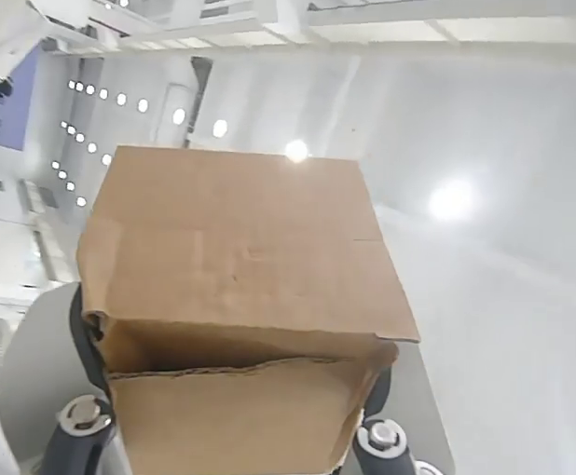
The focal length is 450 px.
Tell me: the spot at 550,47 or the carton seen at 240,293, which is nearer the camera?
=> carton seen at 240,293
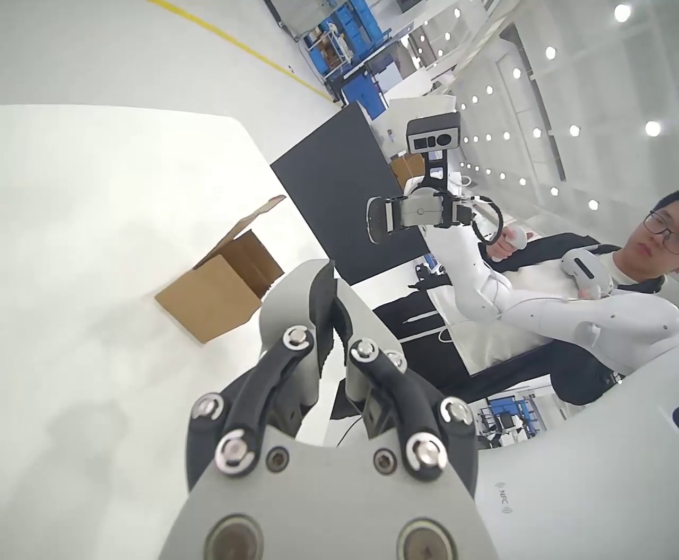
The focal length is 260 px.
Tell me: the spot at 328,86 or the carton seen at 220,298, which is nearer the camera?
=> carton seen at 220,298
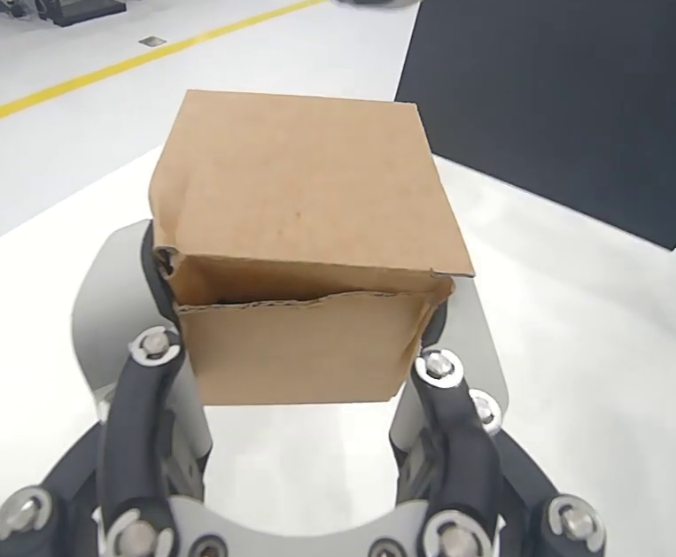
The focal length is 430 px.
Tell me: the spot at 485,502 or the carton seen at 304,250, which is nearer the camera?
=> spot at 485,502
